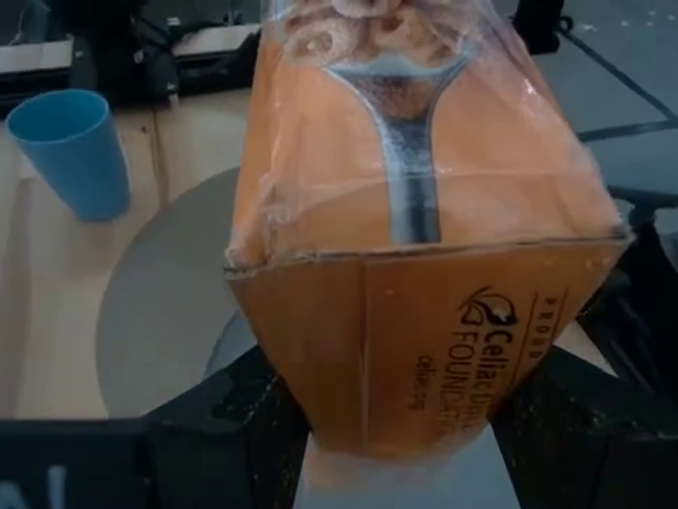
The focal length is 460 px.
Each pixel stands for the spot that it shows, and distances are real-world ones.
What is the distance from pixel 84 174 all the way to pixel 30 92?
0.265 meters

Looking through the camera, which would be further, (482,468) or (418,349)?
(482,468)

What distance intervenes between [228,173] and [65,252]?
0.173 m

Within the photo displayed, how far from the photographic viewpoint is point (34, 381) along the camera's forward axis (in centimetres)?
34.9

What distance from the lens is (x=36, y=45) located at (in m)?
0.664

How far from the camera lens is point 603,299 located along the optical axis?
36.4 centimetres

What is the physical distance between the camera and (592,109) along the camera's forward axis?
215.9 centimetres

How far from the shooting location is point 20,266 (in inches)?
16.45

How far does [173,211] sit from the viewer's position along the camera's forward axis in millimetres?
465

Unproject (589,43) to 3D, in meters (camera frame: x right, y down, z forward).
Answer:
(1.499, -1.262, 2.646)

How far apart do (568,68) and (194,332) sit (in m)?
2.689

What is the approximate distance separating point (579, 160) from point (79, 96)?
18.23 inches

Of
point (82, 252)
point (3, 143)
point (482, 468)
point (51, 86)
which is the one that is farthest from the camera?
point (51, 86)

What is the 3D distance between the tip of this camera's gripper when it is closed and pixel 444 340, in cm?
4.5

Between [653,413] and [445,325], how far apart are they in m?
0.030

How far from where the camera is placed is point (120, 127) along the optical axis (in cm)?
55.3

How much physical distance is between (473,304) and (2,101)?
0.673 metres

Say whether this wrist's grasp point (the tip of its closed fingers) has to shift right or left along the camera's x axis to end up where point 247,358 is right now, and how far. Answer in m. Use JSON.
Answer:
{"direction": "left", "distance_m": 0.032}

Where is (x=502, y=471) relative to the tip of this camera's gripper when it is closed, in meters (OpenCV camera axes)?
(0.095, 0.127, 0.194)

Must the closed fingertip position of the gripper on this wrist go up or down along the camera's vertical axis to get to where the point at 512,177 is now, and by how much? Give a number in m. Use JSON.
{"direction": "up", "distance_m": 0.030}

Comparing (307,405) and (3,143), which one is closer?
(307,405)

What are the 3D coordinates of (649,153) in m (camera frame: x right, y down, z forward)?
(1.370, -0.446, 1.939)

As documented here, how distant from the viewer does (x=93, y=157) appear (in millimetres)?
398

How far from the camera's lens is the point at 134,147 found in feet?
1.733

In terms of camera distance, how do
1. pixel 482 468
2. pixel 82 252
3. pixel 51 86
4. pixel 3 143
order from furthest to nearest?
pixel 51 86
pixel 3 143
pixel 82 252
pixel 482 468

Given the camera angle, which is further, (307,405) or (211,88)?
(211,88)

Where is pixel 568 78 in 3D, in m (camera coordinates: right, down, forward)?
(1.216, -0.931, 2.354)
